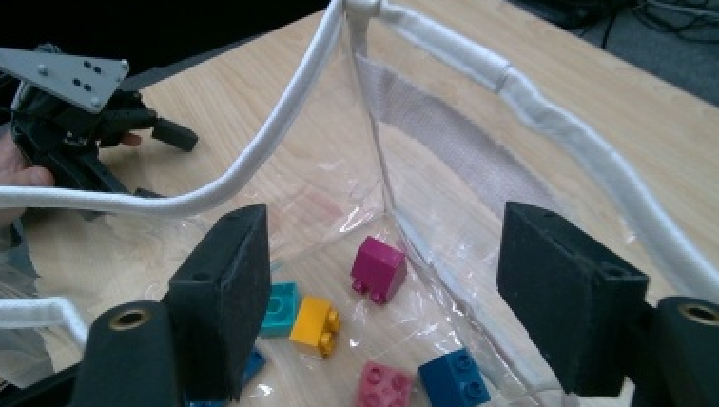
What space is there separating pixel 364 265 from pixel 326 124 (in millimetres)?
181

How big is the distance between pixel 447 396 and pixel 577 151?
0.173 meters

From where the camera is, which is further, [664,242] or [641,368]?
[664,242]

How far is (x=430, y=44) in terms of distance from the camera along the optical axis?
159 millimetres

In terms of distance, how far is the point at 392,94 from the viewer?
19.8 cm

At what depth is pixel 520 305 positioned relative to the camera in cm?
9.3

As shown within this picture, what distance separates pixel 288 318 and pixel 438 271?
11.7 cm

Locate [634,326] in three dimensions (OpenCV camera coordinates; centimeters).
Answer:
(4.5, 2.0, 6.9)

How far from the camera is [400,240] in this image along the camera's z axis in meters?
0.337

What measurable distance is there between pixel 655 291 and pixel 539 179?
0.197 meters

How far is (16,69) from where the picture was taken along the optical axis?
26.3 centimetres

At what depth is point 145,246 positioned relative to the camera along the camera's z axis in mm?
351

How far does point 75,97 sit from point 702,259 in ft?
1.144

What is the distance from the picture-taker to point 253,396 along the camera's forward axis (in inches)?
10.78

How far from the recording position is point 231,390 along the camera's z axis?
71 millimetres

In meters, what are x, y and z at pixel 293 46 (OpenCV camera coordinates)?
(-0.081, -0.194, 0.507)

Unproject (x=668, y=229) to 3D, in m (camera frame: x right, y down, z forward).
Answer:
(0.078, 0.006, 0.105)

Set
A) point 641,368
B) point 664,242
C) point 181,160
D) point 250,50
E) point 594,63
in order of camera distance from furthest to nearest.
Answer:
point 250,50
point 594,63
point 181,160
point 664,242
point 641,368

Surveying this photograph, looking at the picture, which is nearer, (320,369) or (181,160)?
(320,369)

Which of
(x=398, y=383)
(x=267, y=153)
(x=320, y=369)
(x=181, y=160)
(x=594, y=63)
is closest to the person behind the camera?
(x=267, y=153)

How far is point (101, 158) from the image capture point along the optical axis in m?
0.415

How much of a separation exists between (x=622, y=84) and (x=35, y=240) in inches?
23.07
